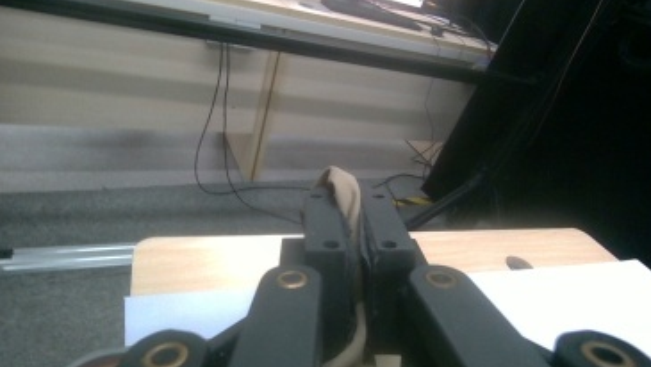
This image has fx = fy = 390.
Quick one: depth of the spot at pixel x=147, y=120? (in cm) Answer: 131.9 cm
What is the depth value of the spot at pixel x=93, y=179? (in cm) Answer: 140.0 cm
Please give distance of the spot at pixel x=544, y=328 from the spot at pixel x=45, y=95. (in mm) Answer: 1384 mm
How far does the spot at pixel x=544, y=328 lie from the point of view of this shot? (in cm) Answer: 47.8 cm
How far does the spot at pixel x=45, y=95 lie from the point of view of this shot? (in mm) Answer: 1146 mm
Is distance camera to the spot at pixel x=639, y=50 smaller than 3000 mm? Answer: Yes
